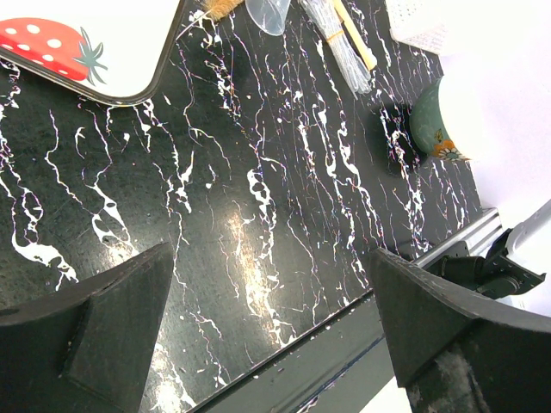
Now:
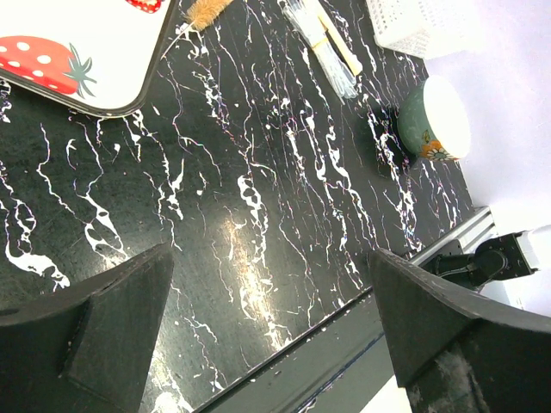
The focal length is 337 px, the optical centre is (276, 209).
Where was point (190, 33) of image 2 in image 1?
[204, 20]
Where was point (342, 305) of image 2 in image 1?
[347, 303]
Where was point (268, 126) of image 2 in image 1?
[279, 120]
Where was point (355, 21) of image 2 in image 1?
[371, 14]
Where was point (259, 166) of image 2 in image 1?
[269, 160]
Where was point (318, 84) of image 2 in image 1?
[331, 78]
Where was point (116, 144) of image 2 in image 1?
[126, 134]
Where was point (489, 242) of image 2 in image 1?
[497, 246]
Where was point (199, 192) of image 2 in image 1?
[208, 185]
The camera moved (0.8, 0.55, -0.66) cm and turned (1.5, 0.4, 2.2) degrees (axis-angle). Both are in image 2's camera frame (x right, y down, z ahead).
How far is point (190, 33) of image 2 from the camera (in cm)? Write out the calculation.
Same point in image 1: (204, 20)
Lens distortion: small
Corrected for the turn = (204, 20) rotated by (-1.5, -0.4, -2.2) degrees = (196, 34)
Shift in x = 196 - 190 = 6 px, too small to triangulate
Depth by eye ≈ 39.1 cm
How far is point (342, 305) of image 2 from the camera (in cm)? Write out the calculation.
Same point in image 1: (347, 303)
Lens distortion: small
Corrected for the turn = (347, 303) rotated by (-1.5, -0.4, -2.2) degrees = (349, 310)
Shift in x = 349 - 342 = 7 px, too small to triangulate
Depth by eye ≈ 44.8 cm
